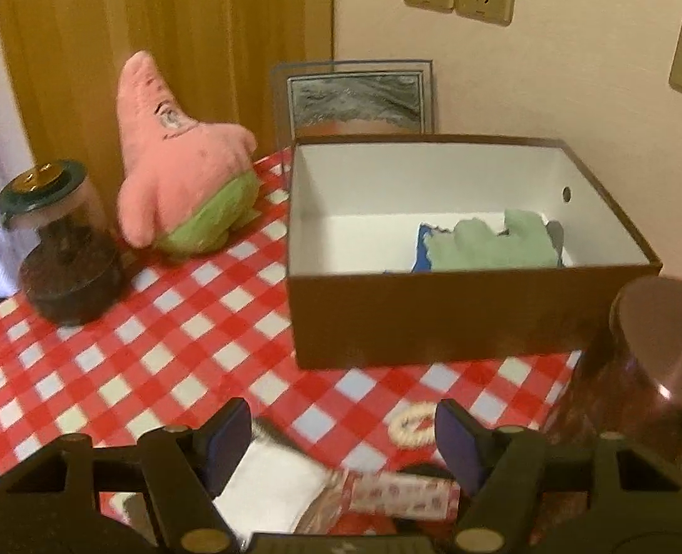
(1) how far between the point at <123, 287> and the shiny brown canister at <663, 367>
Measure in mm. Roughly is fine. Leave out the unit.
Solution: 523
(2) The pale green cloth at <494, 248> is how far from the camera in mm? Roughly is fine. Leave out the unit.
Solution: 477
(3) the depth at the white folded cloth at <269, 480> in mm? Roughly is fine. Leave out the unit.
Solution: 310
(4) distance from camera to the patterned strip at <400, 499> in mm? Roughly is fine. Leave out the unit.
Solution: 306
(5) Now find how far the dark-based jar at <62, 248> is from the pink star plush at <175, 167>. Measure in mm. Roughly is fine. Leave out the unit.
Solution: 148
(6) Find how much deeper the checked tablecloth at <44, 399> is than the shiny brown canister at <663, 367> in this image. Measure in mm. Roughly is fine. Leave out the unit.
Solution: 202
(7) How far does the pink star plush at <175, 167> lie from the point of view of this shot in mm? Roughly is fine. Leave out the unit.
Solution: 472
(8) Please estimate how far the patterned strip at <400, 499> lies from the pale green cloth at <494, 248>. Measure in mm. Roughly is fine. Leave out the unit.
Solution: 281
